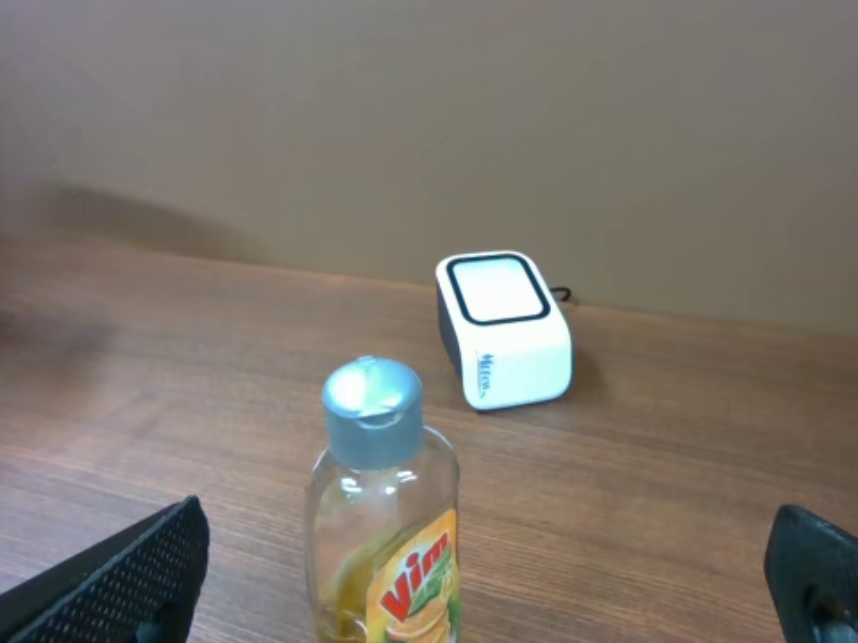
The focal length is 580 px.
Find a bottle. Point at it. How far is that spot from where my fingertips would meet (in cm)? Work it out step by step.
Where the fingertips would meet: pixel (486, 533), depth ≈ 9.5 cm
Bottle: pixel (383, 479), depth ≈ 18.2 cm
Forward = object depth - fingertip depth = 18.2 - 9.5 = 8.7 cm
Right of the fingertips ≈ -3.2 cm
Down from the fingertips ≈ 1.5 cm
Straight-line distance = √(forward² + right² + down²) = √(8.7² + (-3.2)² + 1.5²) = 9.4 cm
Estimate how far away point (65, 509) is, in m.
0.351
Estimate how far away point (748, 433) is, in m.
0.431
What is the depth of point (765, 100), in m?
0.504
